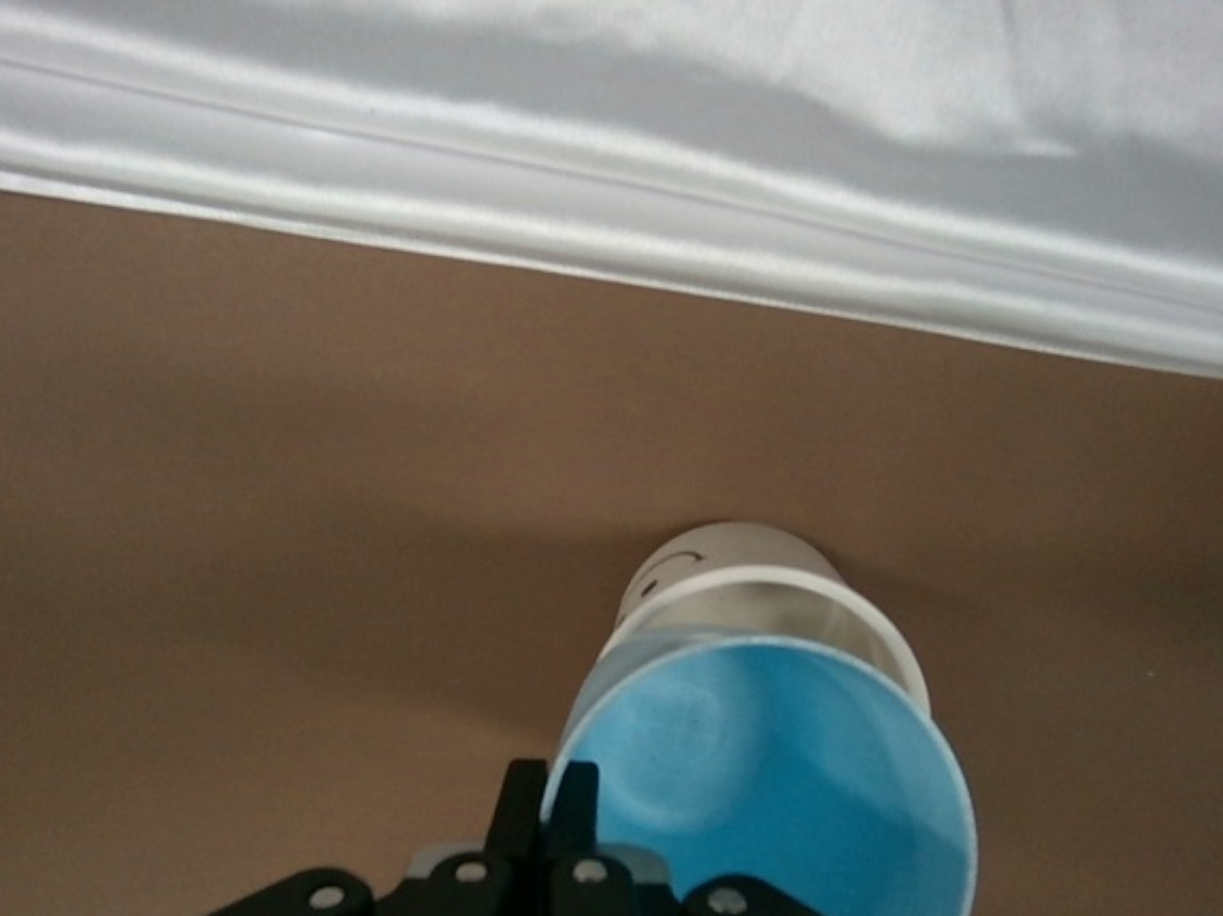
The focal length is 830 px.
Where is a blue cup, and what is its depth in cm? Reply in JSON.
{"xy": [755, 755], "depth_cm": 21.8}
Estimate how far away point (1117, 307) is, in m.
0.265
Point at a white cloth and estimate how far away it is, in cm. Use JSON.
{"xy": [1034, 175], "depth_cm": 25.9}
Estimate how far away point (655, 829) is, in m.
0.214
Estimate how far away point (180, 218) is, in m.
0.296
